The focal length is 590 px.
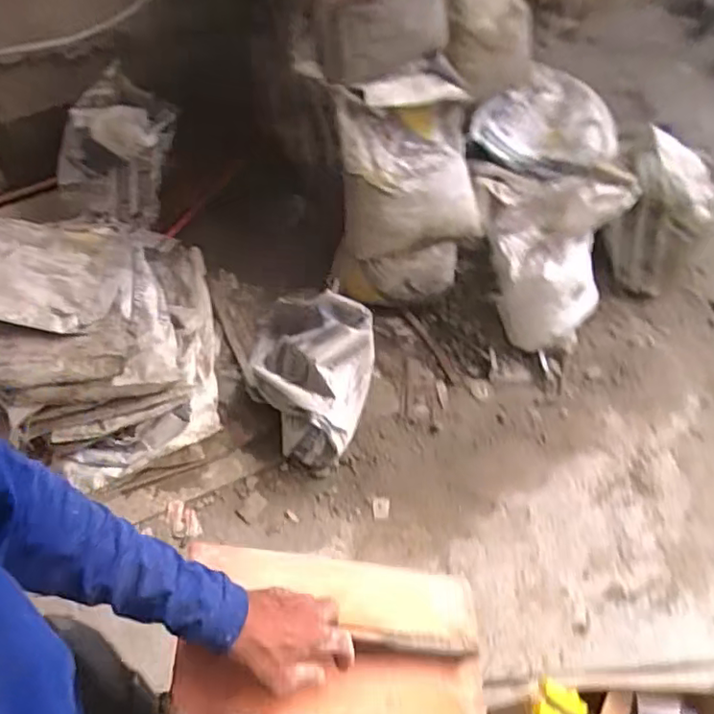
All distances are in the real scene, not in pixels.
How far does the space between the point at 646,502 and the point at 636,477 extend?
65 mm

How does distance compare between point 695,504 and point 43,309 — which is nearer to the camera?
point 43,309

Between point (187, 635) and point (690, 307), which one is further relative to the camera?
point (690, 307)

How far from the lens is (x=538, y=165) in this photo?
1.801 meters

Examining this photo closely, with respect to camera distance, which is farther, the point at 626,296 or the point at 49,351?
the point at 626,296

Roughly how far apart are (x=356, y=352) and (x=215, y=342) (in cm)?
48.6

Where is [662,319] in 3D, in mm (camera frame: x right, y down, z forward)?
(918, -113, 1882)

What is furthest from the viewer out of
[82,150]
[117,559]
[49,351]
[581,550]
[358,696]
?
[82,150]

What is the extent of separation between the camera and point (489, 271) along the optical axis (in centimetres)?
181.7

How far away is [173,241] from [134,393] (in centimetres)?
73.0

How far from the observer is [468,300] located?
1.775 meters

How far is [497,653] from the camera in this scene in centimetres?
129.9

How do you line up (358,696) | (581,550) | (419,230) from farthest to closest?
(419,230)
(581,550)
(358,696)

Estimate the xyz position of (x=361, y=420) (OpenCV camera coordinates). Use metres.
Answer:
(0.007, 0.174, 1.610)

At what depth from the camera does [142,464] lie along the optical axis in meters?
1.491

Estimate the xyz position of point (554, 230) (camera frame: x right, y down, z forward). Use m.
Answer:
(0.522, -0.337, 1.651)

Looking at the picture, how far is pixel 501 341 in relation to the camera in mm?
1745

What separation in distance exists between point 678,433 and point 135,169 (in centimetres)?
176.4

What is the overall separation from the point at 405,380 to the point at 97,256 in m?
0.874

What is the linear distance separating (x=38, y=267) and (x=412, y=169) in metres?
0.967

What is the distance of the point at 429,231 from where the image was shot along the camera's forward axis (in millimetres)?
1626

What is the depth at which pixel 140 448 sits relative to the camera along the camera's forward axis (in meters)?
1.488

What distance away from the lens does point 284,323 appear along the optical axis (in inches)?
67.77
